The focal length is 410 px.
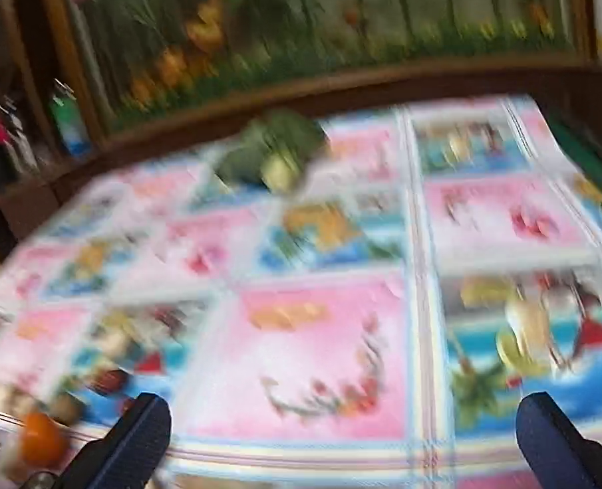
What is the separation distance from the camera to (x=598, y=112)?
0.998 metres

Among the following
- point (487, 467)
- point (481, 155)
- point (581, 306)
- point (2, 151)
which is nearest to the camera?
point (487, 467)

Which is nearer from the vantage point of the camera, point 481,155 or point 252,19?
point 481,155

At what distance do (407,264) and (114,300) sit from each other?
0.854 ft

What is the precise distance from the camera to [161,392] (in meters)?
0.238

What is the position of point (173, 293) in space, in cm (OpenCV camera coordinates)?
(-10.9, 4.0, 33.4)

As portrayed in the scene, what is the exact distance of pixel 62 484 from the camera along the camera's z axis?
6.2 cm

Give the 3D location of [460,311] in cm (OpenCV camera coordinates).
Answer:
(9.7, 4.0, 23.4)

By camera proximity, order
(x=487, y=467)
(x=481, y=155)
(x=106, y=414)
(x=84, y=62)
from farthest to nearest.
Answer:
(x=84, y=62) > (x=481, y=155) > (x=106, y=414) > (x=487, y=467)

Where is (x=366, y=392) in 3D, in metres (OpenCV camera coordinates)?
(0.033, 0.077, 0.203)

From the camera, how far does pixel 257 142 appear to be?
45.6cm

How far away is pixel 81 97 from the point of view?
4.420 feet

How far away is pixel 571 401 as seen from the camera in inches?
6.21

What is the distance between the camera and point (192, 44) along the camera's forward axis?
124.5 cm

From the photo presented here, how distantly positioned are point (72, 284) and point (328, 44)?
3.657 ft

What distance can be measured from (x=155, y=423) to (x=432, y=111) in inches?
20.34

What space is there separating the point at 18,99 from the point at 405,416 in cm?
209.0

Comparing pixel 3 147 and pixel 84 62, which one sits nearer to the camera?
pixel 84 62

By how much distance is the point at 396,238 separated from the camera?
1.049 ft

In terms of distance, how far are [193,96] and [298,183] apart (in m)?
1.058

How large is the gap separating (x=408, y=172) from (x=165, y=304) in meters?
0.278

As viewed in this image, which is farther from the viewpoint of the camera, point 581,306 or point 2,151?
point 2,151

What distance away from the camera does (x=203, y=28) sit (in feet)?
3.946
